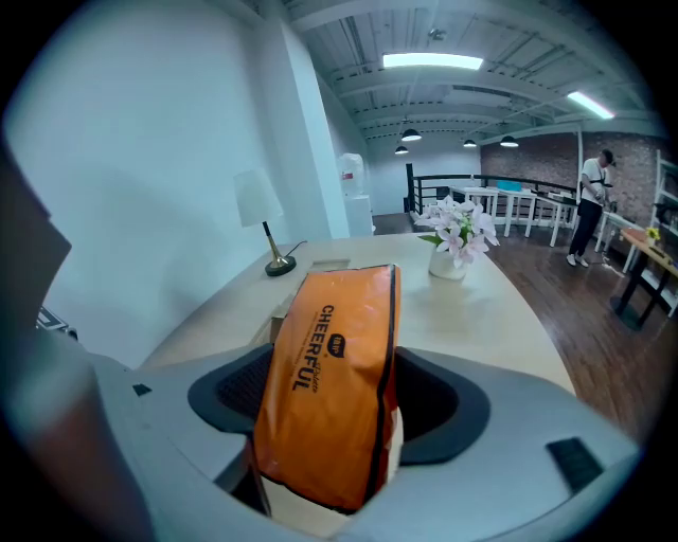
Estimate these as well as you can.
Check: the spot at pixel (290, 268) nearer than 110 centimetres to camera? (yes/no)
Yes
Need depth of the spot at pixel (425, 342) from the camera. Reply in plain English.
Maybe 25.4 centimetres.
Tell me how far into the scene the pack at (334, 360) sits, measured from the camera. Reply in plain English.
9.5 centimetres from the camera.
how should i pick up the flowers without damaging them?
hold the white pot, not the petals
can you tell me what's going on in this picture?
a gripper is holding an orange pouch over a light-colored table with a lamp and a vase of flowers, while a person stands in the background of a large room.
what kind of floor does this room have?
dark wood-look flooring
